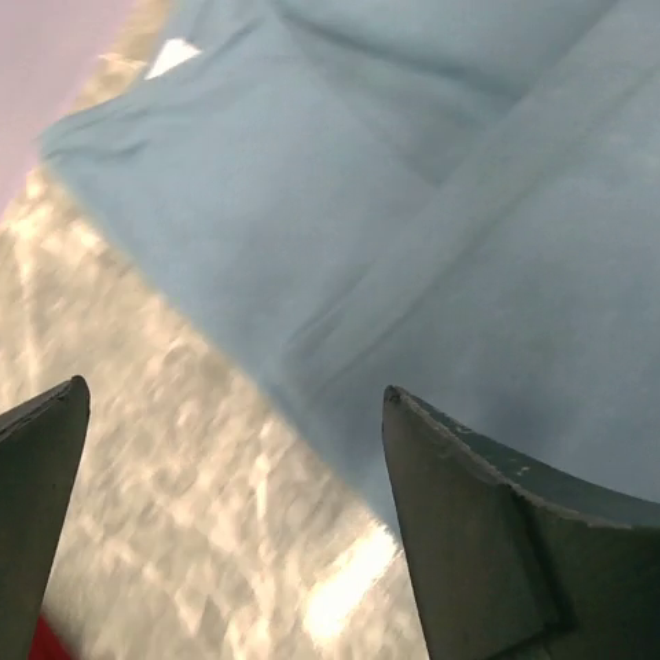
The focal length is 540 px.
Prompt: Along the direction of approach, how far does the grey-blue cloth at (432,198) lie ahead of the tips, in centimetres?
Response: 10.2 centimetres.

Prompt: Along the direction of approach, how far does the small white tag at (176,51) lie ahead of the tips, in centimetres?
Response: 22.3 centimetres.

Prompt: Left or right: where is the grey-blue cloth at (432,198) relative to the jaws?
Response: Right.

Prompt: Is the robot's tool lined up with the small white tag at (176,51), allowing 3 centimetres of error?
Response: No.

